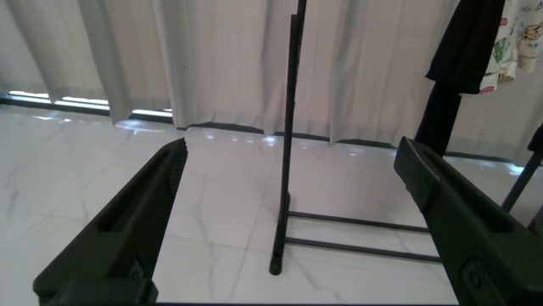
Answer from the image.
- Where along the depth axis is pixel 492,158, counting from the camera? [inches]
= 63.9
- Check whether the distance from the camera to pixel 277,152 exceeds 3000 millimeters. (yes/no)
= no
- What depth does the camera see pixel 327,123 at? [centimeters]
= 168.1
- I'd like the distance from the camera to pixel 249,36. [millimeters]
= 1496
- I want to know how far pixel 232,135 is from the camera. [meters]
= 1.669
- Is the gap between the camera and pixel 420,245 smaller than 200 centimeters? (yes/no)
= yes
